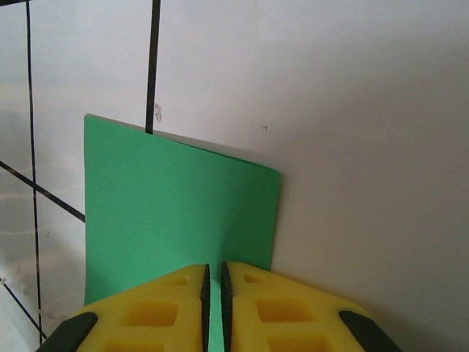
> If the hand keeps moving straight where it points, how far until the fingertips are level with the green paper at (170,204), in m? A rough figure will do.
0.02 m
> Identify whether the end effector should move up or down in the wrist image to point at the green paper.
Up
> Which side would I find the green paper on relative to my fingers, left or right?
Left
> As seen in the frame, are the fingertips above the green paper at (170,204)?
No
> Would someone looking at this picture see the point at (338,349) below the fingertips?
Yes
